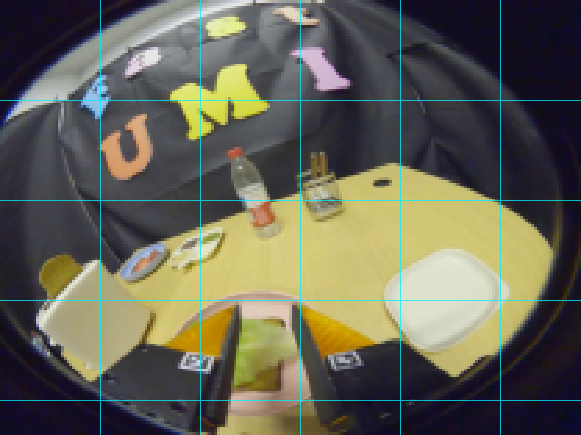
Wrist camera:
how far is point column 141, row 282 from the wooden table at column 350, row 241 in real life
57.1 centimeters
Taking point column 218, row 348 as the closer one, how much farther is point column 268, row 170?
69.2 centimeters
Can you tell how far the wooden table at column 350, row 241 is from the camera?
33.7 centimeters
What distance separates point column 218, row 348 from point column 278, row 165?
76.2 centimeters
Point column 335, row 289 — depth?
24.3 centimeters
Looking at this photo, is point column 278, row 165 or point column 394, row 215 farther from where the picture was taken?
point column 278, row 165
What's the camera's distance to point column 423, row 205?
34.7 centimeters
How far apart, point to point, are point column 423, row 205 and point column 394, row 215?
7.9 centimeters
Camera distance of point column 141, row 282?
41.5 centimeters
